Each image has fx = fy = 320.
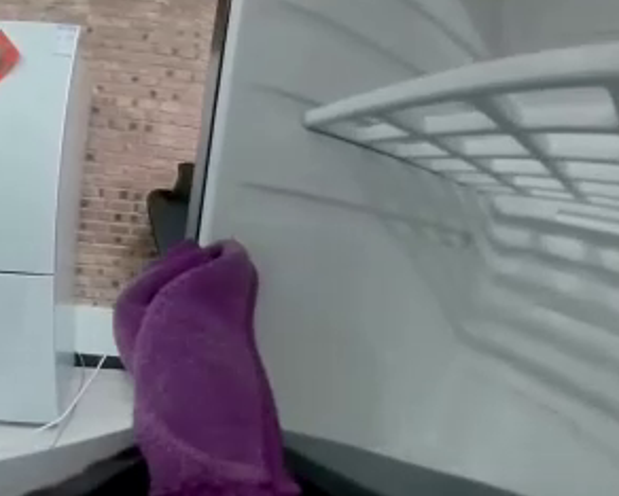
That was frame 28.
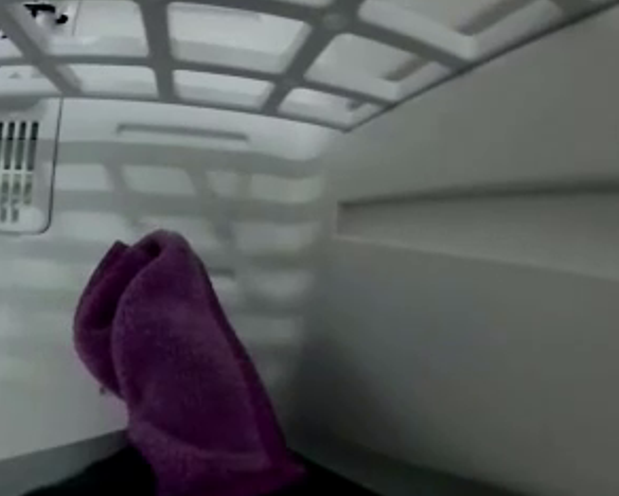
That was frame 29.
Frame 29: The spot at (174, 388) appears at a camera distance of 7.5 centimeters.
